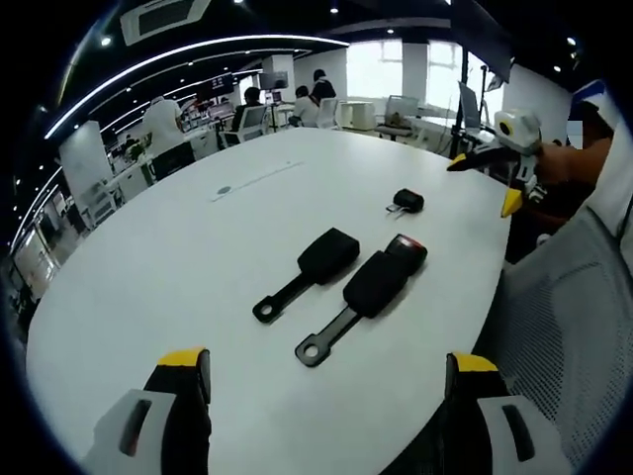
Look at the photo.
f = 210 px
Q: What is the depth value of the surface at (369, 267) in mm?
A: 229
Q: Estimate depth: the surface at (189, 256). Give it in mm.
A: 292
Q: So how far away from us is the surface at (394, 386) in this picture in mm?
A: 162
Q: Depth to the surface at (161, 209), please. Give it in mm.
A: 435
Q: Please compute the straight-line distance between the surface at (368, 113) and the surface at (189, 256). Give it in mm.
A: 3794
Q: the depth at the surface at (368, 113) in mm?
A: 3025
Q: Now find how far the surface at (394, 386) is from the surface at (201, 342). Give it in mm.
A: 211
